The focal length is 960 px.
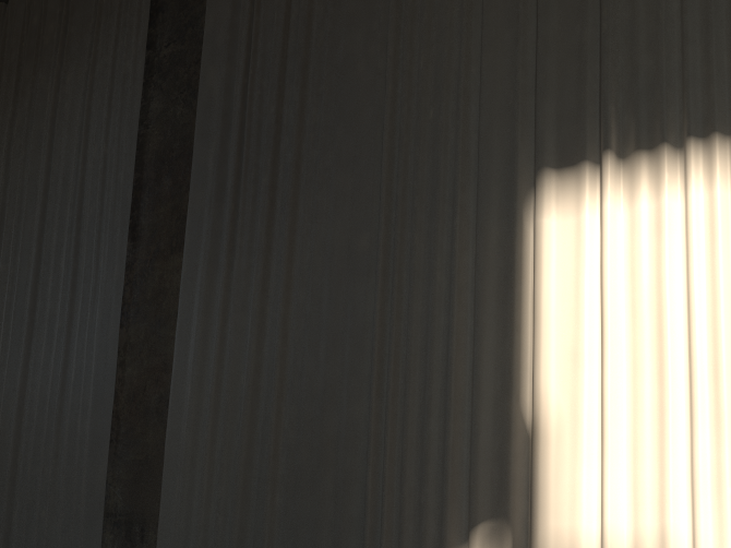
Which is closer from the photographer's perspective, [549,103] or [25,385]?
[549,103]

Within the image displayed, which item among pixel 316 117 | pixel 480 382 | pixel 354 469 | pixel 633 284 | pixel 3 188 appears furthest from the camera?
pixel 3 188

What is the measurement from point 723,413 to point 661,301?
3.16 feet

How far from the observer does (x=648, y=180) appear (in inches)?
294

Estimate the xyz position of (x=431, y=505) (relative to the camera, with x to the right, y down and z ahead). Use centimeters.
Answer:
(54, 190, 772)

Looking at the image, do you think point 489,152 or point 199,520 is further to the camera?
point 199,520

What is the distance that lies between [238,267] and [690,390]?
188 inches

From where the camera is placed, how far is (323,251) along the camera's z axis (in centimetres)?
922

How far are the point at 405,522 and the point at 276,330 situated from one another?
239 cm

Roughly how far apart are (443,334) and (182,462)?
3130mm

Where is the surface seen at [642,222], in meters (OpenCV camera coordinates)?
(2.11, -0.39, 7.37)

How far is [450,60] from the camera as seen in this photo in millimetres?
8948

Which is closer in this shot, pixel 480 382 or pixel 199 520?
pixel 480 382

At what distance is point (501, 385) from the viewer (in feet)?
25.2

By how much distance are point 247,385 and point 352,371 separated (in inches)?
48.6

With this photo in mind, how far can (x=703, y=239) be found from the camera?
707 centimetres

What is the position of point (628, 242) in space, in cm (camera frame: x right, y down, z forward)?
(203, -24, 743)

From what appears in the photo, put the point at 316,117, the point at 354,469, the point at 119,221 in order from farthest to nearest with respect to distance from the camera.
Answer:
the point at 119,221 → the point at 316,117 → the point at 354,469

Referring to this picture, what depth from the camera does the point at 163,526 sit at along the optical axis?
9.45 m

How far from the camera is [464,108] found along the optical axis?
8.66m

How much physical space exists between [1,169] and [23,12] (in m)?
2.23

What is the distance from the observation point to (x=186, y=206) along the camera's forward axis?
10.8 meters

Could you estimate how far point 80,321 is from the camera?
1109cm
